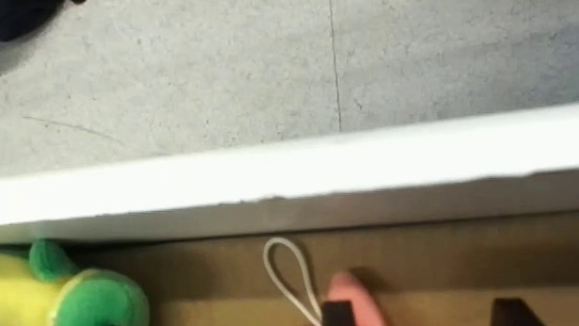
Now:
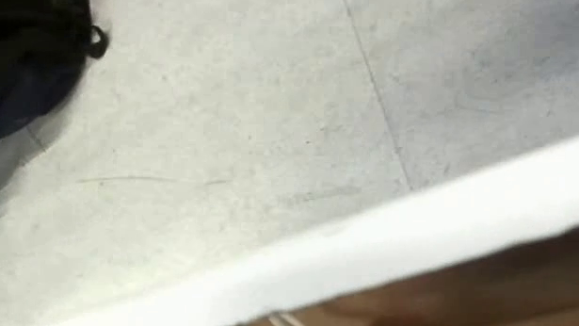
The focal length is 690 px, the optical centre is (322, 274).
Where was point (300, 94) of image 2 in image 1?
[267, 94]
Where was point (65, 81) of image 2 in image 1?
[37, 15]
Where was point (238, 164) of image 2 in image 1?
[190, 143]
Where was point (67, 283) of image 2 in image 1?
out of view
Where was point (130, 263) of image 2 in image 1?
hidden
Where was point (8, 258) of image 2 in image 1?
out of view
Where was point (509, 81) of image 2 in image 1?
hidden
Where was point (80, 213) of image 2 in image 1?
[15, 148]
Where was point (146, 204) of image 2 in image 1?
[86, 157]
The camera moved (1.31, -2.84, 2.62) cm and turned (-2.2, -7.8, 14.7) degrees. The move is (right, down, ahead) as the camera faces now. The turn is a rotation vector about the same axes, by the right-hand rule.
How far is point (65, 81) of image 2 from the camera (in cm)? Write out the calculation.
In image 1: (37, 15)
Lens distortion: small
With the camera's turn undone = (37, 15) rotated by (2.2, 7.8, -14.7) degrees = (82, 65)
Disparity in x = 82 - 65 = 17 px
Pixels from centre = 82 - 322 = -240 px
Depth = (focal length × move right - pixels from centre × move ahead) / disparity = (690 × 1.31 - (-240) × 2.62) / 17 = (903.9 - (-628.8)) / 17 = 1532.7 / 17 = 90.2 cm
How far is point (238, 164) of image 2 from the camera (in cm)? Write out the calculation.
In image 1: (190, 143)
Lens distortion: small
With the camera's turn undone = (190, 143) rotated by (2.2, 7.8, -14.7) degrees = (252, 144)
Disparity in y = 144 - 164 = -20 px
Pixels from centre = 144 - 274 = -130 px
Depth = (focal length × move down - pixels from centre × move ahead) / disparity = (690 × (-2.84) - (-130) × 2.62) / (-20) = (-1959.6 - (-340.6)) / (-20) = -1619 / (-20) = 81.0 cm
